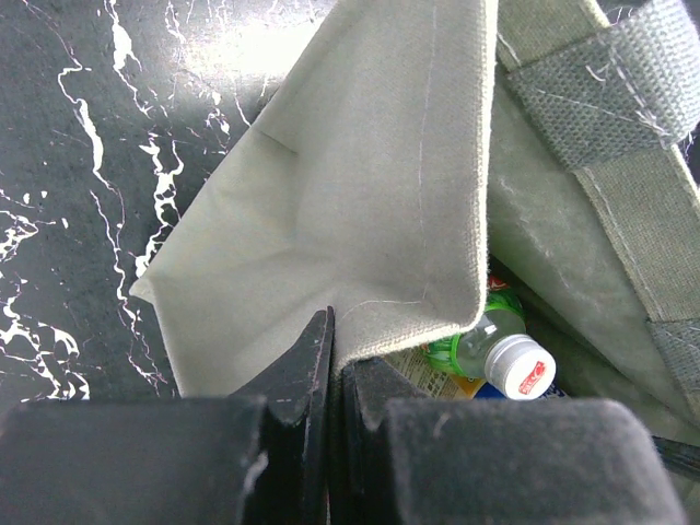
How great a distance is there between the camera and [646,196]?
5.36 inches

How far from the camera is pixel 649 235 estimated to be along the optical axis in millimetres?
145

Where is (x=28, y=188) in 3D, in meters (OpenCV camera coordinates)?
(-0.225, -0.055, 0.304)

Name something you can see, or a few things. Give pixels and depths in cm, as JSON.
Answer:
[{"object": "table", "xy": [263, 38], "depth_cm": 31.6}]

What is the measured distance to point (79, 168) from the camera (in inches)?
12.16

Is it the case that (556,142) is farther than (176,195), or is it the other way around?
(176,195)

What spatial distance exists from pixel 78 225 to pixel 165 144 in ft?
0.30

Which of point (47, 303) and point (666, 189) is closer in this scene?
point (666, 189)

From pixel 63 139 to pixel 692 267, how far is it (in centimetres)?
36.3

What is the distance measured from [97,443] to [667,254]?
0.569 feet

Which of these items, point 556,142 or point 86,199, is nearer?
point 556,142

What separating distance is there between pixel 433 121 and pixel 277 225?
22.6 centimetres

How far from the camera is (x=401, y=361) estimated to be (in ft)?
0.83

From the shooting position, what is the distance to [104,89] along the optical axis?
297 millimetres

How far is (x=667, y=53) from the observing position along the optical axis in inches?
4.36

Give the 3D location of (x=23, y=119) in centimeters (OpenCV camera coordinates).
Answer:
(-21.8, -9.9, 28.9)

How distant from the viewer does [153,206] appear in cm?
33.3

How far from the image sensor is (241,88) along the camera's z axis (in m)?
0.32
